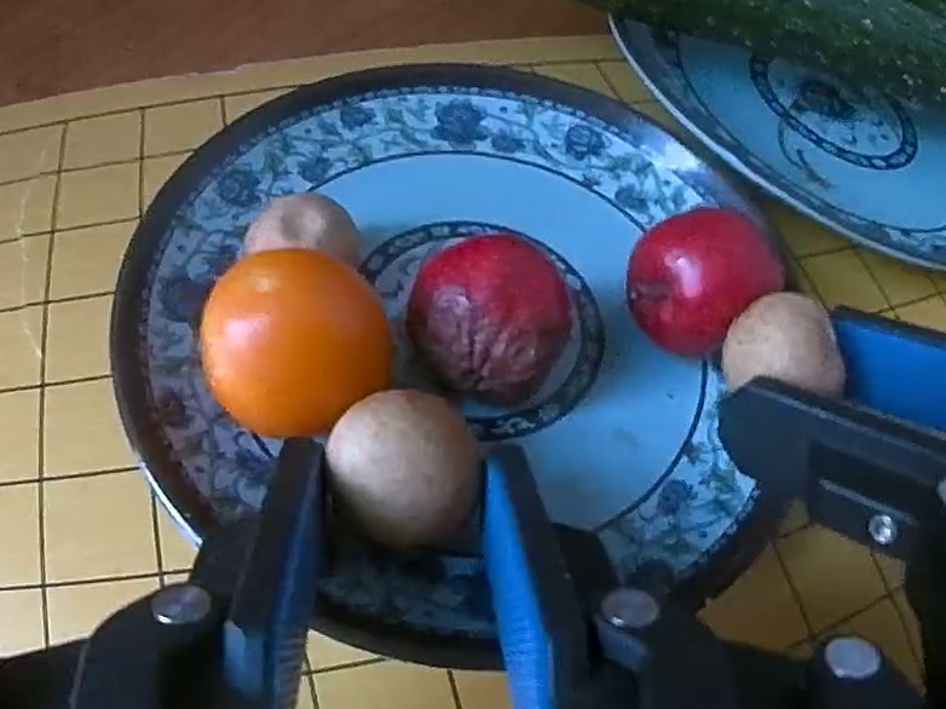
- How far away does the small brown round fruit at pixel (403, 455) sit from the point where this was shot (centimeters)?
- About 10.8cm.
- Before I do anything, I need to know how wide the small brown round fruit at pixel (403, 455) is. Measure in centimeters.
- About 2.3cm.
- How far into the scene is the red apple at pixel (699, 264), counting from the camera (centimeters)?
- About 13.2cm.
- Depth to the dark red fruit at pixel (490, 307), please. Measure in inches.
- About 4.9in.
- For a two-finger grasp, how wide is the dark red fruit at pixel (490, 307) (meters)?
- About 0.029m.
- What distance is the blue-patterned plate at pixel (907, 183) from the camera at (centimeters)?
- About 19.2cm.
